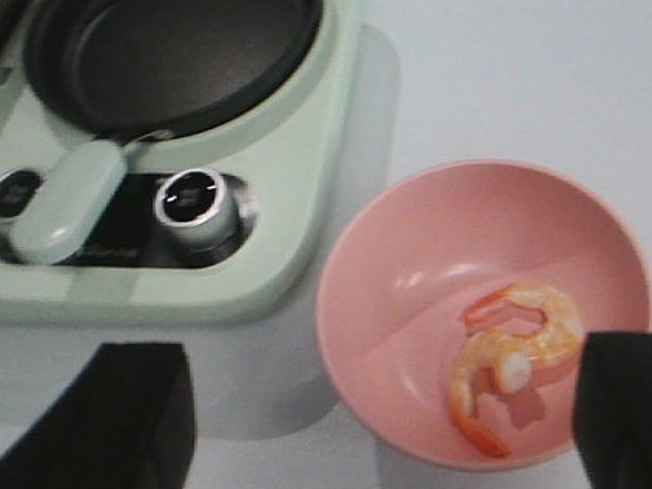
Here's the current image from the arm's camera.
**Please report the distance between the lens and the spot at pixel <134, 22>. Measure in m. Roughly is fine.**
Looks like 0.44 m.

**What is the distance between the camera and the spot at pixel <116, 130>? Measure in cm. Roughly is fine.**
38 cm or so.

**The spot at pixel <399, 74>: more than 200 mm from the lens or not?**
Yes

